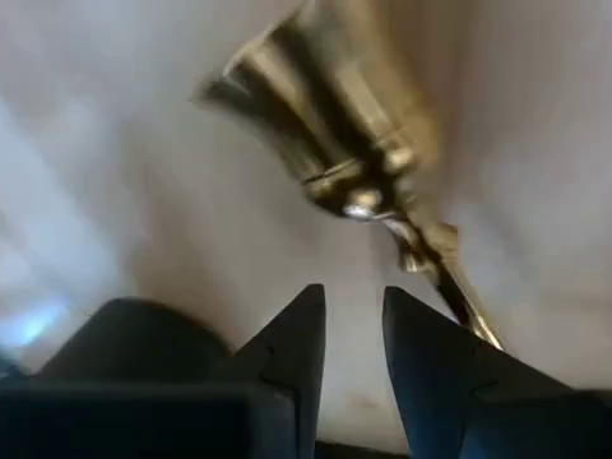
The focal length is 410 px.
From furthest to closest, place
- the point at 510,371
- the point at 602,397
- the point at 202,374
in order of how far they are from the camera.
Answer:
the point at 202,374 > the point at 510,371 > the point at 602,397

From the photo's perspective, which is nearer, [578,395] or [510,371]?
[578,395]

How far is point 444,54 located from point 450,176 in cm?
2.6

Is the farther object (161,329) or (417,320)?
(161,329)

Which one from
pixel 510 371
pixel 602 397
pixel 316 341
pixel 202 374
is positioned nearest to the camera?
pixel 602 397

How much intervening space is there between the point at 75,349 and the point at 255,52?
12.3cm

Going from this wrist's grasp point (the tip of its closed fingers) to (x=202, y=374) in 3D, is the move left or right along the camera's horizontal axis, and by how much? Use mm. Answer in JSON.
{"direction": "left", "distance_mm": 51}

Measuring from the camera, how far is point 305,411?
2.72 inches

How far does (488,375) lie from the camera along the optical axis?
2.35 inches

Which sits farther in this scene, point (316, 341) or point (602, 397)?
point (316, 341)

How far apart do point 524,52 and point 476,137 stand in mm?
18

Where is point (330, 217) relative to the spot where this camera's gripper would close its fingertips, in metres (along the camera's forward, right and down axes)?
(0.000, -0.007, -0.023)

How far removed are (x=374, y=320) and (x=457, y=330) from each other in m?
0.059

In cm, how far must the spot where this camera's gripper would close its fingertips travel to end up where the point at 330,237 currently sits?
1.9

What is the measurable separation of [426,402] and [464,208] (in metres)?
0.045

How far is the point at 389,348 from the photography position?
94 millimetres

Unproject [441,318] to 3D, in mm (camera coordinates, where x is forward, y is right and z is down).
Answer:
(81, 27, 17)

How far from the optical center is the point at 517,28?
2.80 inches

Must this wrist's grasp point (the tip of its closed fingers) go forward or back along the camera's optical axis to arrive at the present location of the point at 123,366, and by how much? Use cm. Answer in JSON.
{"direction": "forward", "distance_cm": 3.1}

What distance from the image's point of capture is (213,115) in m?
0.097

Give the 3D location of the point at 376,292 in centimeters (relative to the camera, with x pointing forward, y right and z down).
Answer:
(12.4, 2.1, 1.9)

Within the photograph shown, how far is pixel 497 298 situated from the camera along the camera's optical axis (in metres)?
0.111

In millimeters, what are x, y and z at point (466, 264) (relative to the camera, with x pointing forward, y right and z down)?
(105, 41, 9)

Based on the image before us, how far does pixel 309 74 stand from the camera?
3.08 inches

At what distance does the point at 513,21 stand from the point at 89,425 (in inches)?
3.29

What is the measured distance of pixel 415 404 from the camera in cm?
7.8

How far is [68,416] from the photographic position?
0.035 m
